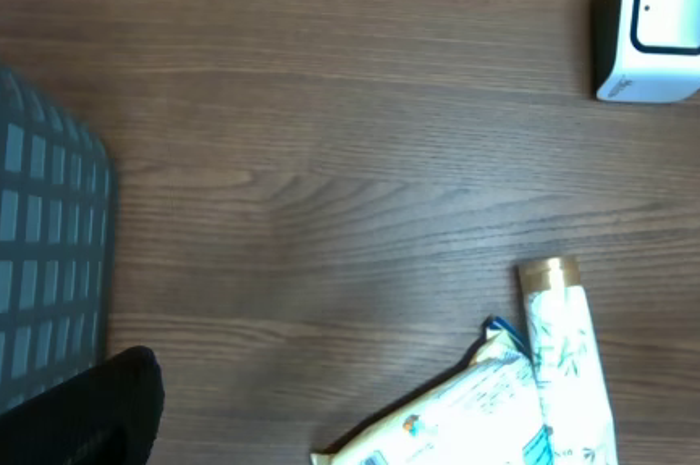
<question>Measure the sideways offset of the white Pantene bottle at (x=563, y=343) from the jaws.
(A) right by 0.105m
(B) left by 0.105m</question>
<answer>(A) right by 0.105m</answer>
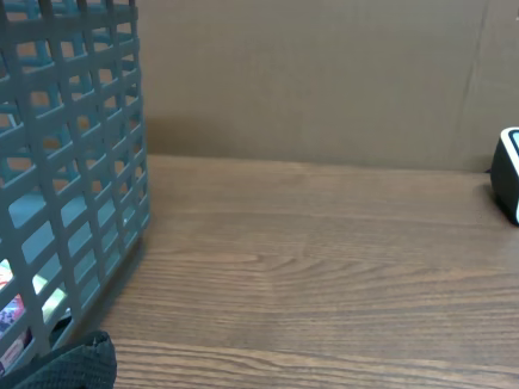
<question>Measure the sideways offset of the basket at (x=38, y=130) from the jaws.
(A) left by 0.136m
(B) right by 0.136m</question>
<answer>(A) left by 0.136m</answer>
